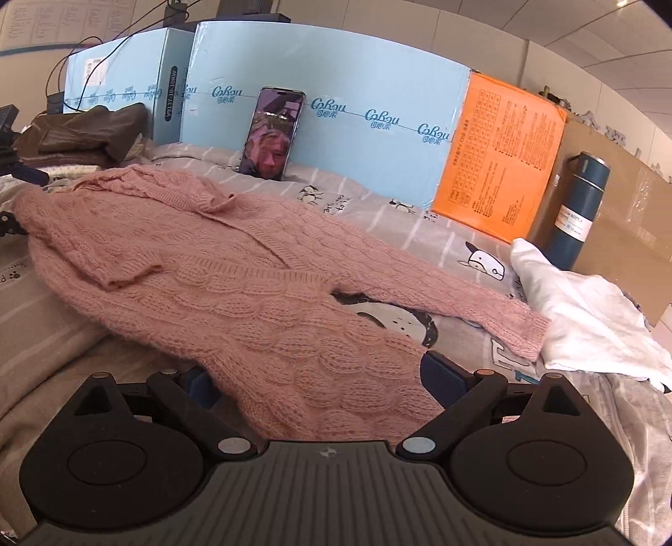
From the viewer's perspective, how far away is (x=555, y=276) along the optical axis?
0.908 feet

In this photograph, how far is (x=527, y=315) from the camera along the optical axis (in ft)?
0.826

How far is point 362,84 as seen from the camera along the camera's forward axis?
0.428 metres

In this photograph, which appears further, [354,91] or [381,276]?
[354,91]

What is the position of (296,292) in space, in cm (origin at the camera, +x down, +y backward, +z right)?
(0.8, -20.8, -1.9)

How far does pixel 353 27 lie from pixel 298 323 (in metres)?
4.488

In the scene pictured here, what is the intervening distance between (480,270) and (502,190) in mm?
256

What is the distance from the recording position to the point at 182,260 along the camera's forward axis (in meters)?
0.211

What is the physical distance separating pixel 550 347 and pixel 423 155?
372 millimetres

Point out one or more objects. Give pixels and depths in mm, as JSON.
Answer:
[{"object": "blue boxes", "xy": [357, 114], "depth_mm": 454}, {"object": "white garment", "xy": [588, 311], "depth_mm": 247}]

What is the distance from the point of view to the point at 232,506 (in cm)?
3.9

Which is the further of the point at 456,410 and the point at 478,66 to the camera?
the point at 478,66

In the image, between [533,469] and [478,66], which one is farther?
[478,66]

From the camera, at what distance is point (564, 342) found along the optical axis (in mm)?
215

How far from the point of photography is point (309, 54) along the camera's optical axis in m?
0.409

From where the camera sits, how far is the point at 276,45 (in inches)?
15.85

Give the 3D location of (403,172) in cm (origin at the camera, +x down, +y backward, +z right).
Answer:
(-17.9, -49.5, 13.2)

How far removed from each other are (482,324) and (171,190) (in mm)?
354
